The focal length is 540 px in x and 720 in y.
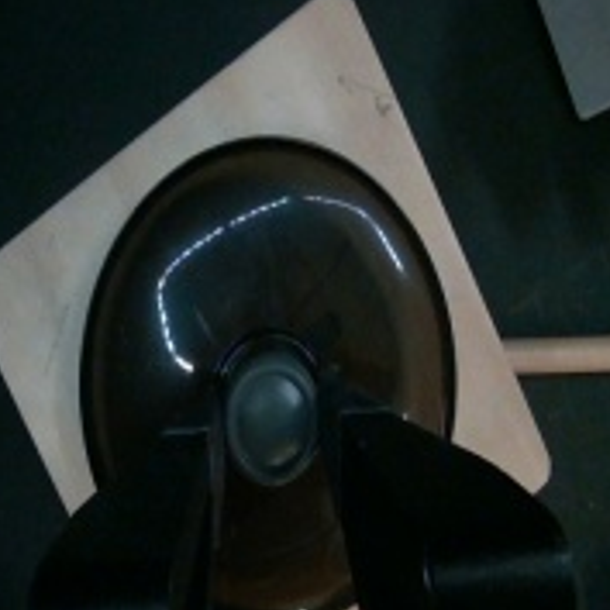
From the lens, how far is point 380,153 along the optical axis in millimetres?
208

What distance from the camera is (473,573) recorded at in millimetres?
73

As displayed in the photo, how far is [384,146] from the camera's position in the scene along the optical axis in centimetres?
20.8

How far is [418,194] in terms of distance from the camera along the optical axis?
0.21m

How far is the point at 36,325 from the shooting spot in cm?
19.7

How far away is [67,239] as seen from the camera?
198 millimetres
